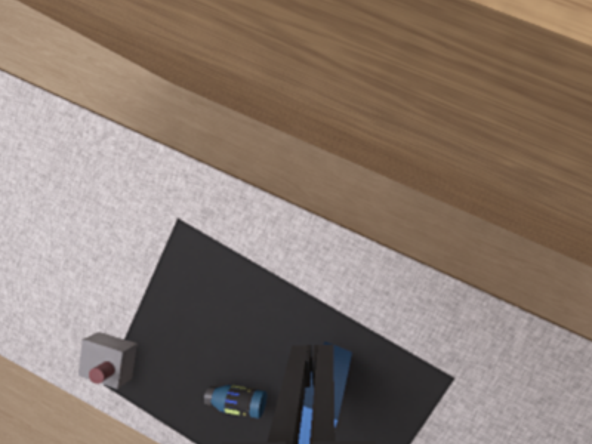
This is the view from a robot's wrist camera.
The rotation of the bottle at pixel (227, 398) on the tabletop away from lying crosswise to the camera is 4 deg.
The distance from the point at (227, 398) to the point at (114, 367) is 22.2 cm.
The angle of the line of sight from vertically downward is 15 deg.
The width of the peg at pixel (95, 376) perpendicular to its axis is 3.0 cm.
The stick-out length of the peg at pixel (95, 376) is 2.7 cm.
